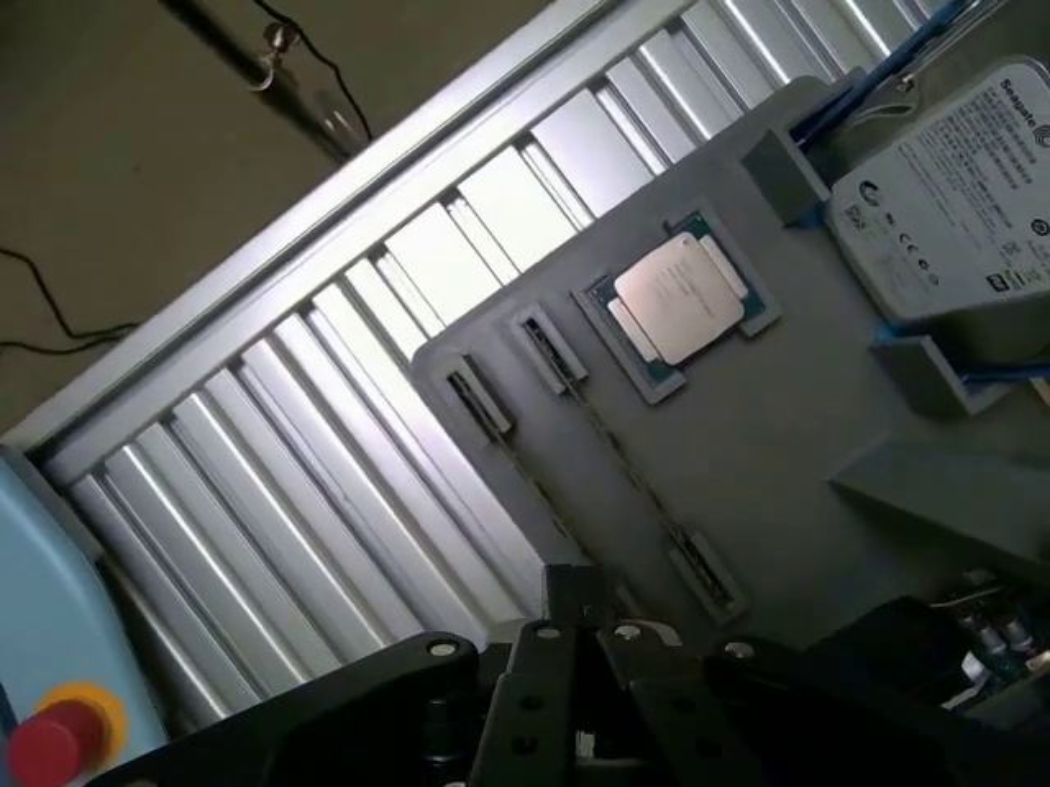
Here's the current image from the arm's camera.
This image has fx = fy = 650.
Compared with the ram seen at (624, 469), does the shiny square chip seen at (681, 304) have more room between it and the photo's bottom edge?
=> Yes.
Sorting the ram seen at (624, 469) and the shiny square chip seen at (681, 304) by pixel row counted from the top, largest first, which ends up first in the list: the ram seen at (624, 469) or the shiny square chip seen at (681, 304)?
=> The ram.
